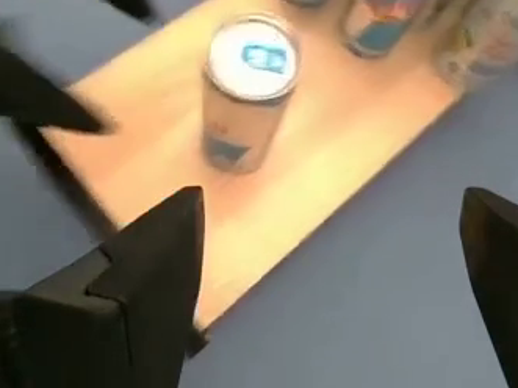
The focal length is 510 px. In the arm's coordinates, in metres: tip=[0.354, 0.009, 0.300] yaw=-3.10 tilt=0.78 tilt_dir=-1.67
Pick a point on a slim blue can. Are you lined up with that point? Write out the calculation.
Slim blue can: at (249, 91)
Spot straight below the gripper: (247, 306)
Gap right in the picture ≈ -0.014 m
Gap up in the picture ≈ 0.087 m
Picture right, in the arm's axes = (cos(yaw), sin(yaw)) = (cos(-3.10), sin(-3.10)) = (-0.999, -0.042)
Picture up, in the arm's axes = (-sin(yaw), cos(yaw)) = (0.042, -0.999)
Move = gap right × picture right + gap up × picture up = -0.014 × (-0.999, -0.042) + 0.087 × (0.042, -0.999) = (0.018, -0.086) m
Goal = tip + move = (0.354, 0.009) + (0.018, -0.086) = (0.372, -0.077) m
Distance to move = √(0.018² + (-0.086)²) = 0.088 m
Lined up (within 0.02 m)? 0.088 ≥ 0.02, so no
